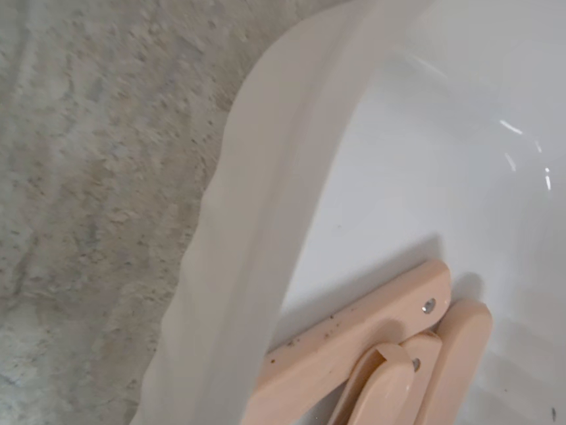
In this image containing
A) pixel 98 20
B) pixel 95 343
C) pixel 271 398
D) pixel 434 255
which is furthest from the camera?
pixel 434 255

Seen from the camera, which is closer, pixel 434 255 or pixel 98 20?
pixel 98 20

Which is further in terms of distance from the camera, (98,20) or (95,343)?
(95,343)

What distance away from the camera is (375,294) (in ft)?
0.498

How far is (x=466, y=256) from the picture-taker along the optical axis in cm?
16.7

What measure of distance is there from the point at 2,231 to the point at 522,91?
0.491 ft

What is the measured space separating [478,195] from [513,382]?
0.268 feet

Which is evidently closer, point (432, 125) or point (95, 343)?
point (95, 343)

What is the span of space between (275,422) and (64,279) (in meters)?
0.075

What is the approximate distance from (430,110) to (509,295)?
9.1 centimetres

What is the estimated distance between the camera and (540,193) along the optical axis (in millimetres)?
167

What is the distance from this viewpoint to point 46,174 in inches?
4.05

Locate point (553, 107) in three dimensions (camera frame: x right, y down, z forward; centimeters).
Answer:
(9.2, -3.3, 14.0)

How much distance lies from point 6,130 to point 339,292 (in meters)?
0.101

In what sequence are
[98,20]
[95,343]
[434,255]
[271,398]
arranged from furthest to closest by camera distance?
[434,255]
[271,398]
[95,343]
[98,20]

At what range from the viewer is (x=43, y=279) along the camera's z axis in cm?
10.9

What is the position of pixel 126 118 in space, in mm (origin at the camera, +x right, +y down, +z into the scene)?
(-35, -20, 105)

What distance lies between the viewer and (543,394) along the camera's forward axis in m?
0.172

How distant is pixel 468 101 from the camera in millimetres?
141

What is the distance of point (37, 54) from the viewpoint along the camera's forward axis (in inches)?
3.77

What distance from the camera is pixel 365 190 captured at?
0.454ft

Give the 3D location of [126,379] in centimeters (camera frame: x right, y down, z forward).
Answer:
(-4.1, 4.2, 12.5)
